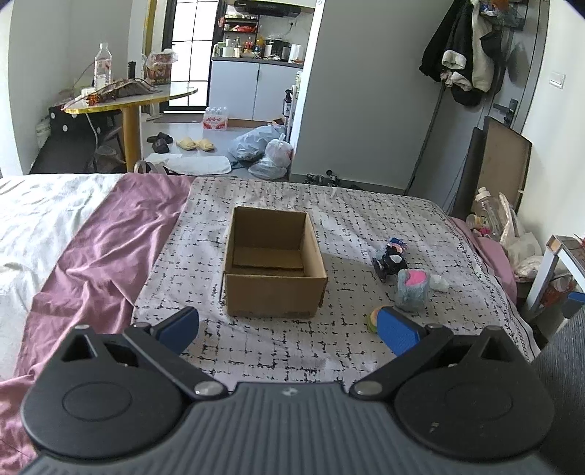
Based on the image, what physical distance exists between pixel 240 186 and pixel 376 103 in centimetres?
124.3

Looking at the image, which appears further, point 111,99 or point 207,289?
point 111,99

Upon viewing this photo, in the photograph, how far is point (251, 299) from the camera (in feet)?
1.358

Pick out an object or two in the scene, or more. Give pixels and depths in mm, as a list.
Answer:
- crumpled mauve satin cover [98,249]: 515 mm
- open brown cardboard box [273,263]: 558 mm

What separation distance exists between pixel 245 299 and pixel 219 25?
3151 mm

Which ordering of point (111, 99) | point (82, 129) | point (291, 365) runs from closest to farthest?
point (291, 365) → point (111, 99) → point (82, 129)

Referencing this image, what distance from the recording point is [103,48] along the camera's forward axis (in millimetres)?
629

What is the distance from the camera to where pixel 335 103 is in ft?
4.987

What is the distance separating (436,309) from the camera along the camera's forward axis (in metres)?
0.512

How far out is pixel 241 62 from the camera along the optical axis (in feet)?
7.285

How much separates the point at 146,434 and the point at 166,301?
1.415 ft

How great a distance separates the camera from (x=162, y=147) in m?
1.954

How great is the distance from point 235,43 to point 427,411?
3.223 m

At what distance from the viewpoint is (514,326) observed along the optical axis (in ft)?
1.586

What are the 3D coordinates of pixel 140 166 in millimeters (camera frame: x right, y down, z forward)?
(-638, -339, 1012)

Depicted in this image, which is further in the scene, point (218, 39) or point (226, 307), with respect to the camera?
point (218, 39)

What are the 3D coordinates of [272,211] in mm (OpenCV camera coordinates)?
(-34, -67, 547)

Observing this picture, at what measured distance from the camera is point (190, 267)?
519mm
